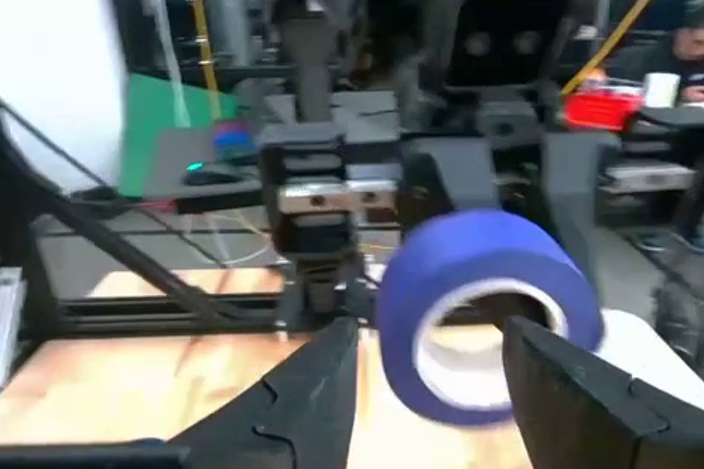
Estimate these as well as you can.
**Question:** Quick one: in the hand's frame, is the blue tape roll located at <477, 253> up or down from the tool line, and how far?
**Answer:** Up 1.3 centimetres.

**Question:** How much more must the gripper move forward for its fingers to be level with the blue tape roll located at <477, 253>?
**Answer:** Approximately 1.8 centimetres.

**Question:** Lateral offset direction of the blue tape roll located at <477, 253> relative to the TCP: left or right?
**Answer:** Right.

